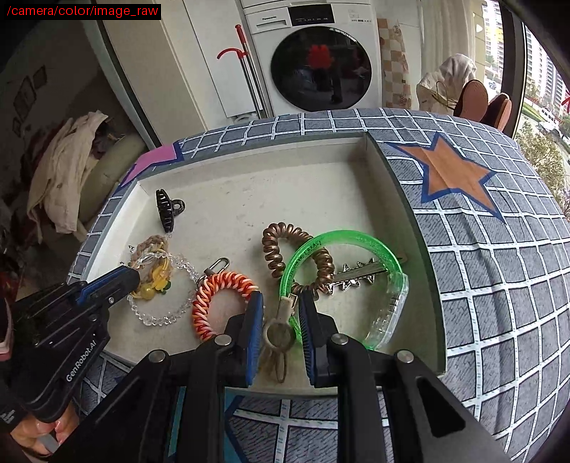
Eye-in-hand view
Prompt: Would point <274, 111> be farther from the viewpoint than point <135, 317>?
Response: yep

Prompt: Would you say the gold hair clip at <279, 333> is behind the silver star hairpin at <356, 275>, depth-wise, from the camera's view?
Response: nope

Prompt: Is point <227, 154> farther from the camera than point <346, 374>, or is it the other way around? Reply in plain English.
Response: Point <227, 154> sits farther back.

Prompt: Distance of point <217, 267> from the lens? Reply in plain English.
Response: It's about 166 mm away.

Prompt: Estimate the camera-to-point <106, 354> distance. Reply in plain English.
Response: Approximately 137 mm.

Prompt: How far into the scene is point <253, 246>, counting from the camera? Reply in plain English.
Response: The camera is 172 mm from point <253, 246>.

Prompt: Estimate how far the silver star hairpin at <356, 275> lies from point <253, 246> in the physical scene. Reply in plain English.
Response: roughly 82 mm

